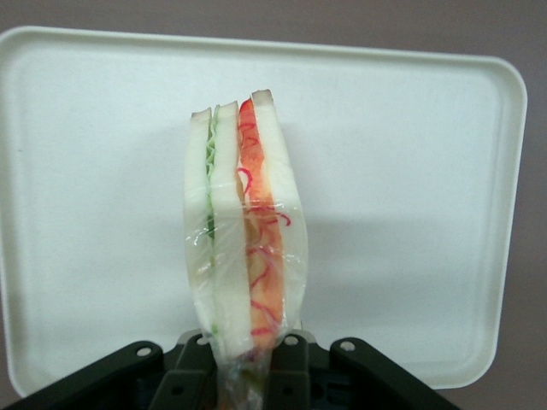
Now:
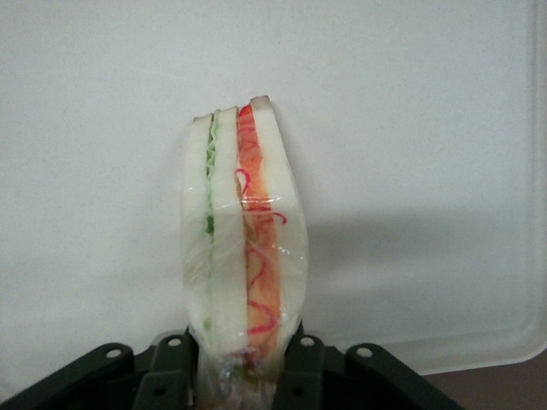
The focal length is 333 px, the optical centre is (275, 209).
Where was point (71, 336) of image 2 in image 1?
[112, 337]
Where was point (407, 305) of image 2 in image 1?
[381, 336]
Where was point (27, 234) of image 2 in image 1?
[88, 252]
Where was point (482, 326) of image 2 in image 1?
[435, 357]
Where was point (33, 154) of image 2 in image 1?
[103, 189]
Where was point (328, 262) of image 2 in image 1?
[325, 298]
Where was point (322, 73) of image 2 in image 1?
[340, 154]
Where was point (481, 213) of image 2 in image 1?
[445, 273]
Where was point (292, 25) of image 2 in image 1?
[323, 115]
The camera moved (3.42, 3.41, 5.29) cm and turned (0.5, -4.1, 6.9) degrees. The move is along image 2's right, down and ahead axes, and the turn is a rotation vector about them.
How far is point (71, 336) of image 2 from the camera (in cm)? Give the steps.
Match in image 1: (112, 337)
Lens distortion: small
Without the rotation = (112, 337) rotated by (-0.5, 4.1, -6.9) degrees = (156, 353)
Disparity in x = 156 - 71 = 85 px
Pixels from centre = 156 - 275 = -119 px
Depth = (focal length * move right - pixels from centre * move ahead) / disparity = (333 * 3.42 - (-119) * 5.29) / 85 = (1138.86 - (-629.51)) / 85 = 1768.37 / 85 = 20.8 cm
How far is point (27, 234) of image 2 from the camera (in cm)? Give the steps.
Match in image 1: (88, 252)
Lens distortion: small
Without the rotation = (88, 252) rotated by (-0.5, 4.1, -6.9) degrees = (124, 273)
Disparity in x = 124 - 27 = 97 px
Pixels from centre = 124 - 275 = -151 px
Depth = (focal length * move right - pixels from centre * move ahead) / disparity = (333 * 3.42 - (-151) * 5.29) / 97 = (1138.86 - (-798.79)) / 97 = 1937.65 / 97 = 20.0 cm
